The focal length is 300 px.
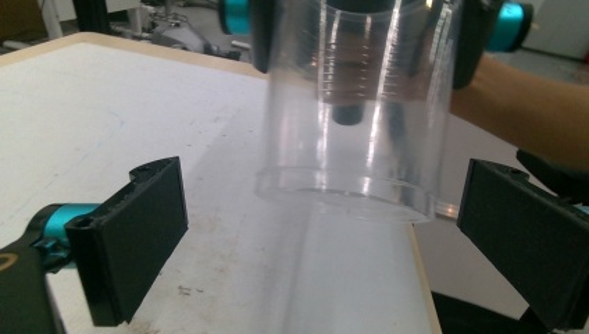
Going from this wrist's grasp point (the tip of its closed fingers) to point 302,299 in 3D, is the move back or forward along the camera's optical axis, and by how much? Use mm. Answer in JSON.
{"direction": "forward", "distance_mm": 88}

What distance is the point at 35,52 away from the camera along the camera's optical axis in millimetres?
455

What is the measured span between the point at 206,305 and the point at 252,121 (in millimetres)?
246

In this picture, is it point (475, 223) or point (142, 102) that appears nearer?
point (475, 223)

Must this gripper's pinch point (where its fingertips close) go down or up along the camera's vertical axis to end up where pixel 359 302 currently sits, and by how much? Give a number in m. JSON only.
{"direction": "down", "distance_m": 0.086}

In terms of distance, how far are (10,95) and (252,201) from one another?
0.312m

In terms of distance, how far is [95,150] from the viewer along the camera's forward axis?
0.287 meters

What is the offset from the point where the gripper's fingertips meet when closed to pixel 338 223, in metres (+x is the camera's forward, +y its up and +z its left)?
(0.153, -0.042, -0.029)

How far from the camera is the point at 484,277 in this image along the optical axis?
1038mm

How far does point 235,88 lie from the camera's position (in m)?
0.461

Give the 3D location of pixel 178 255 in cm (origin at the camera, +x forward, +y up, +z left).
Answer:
(21.2, -6.2, 8.2)

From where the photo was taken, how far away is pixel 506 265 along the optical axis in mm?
79

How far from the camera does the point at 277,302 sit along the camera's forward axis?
0.645 ft

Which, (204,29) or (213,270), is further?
(204,29)

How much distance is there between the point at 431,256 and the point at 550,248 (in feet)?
3.758

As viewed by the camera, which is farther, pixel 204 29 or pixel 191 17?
pixel 191 17

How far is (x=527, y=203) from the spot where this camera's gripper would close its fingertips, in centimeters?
6.2

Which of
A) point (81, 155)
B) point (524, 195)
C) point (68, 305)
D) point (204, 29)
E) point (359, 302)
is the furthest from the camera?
point (204, 29)

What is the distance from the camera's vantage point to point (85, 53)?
468mm

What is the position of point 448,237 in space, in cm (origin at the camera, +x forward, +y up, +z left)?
(118.6, -27.7, -60.5)

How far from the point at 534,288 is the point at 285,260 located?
17.2 cm

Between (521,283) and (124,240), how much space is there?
9.4 centimetres

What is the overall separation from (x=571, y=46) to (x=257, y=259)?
600.6 cm

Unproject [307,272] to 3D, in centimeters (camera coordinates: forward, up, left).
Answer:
(22.0, -7.7, -0.9)

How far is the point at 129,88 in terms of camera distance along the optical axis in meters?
0.400

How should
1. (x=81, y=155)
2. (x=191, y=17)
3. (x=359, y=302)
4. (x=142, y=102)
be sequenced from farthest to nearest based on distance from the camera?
(x=191, y=17)
(x=142, y=102)
(x=81, y=155)
(x=359, y=302)

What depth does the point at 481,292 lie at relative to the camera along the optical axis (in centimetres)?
98.3
